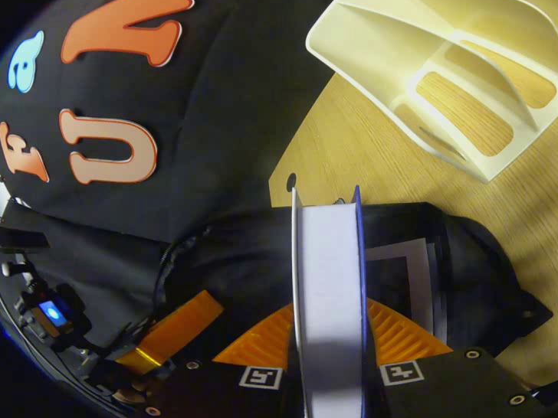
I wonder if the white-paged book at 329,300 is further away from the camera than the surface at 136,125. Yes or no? no
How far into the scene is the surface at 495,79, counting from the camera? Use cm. approximately 16.0 centimetres
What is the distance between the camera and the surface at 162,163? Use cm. approximately 64.9 centimetres
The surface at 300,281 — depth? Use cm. approximately 12.0 centimetres
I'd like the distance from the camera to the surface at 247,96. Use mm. approximately 534 millimetres
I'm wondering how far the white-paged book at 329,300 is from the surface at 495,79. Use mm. approximately 314 millimetres
